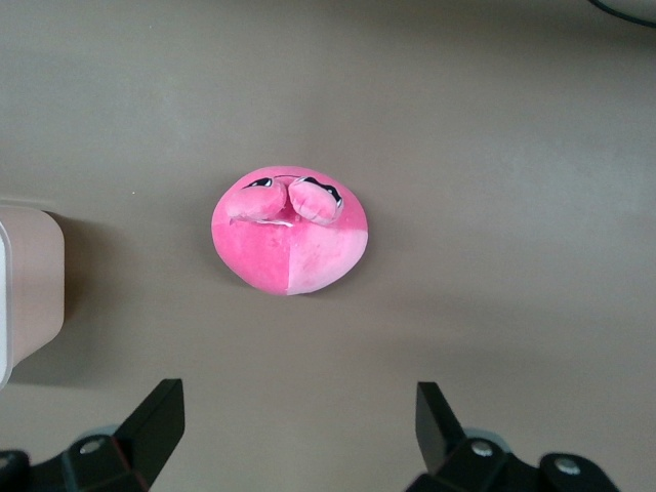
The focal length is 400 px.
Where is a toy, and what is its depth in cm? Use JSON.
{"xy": [290, 233], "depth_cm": 41.7}
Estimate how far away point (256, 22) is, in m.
0.517
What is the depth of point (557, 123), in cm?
54.1
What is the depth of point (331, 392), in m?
0.587
